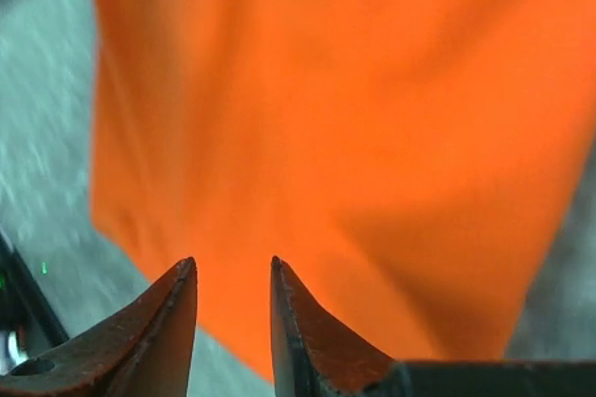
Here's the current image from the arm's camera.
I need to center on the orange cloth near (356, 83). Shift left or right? right
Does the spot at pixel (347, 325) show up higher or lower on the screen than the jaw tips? lower
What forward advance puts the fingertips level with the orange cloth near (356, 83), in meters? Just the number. 0.050
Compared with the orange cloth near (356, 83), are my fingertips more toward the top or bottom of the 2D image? bottom
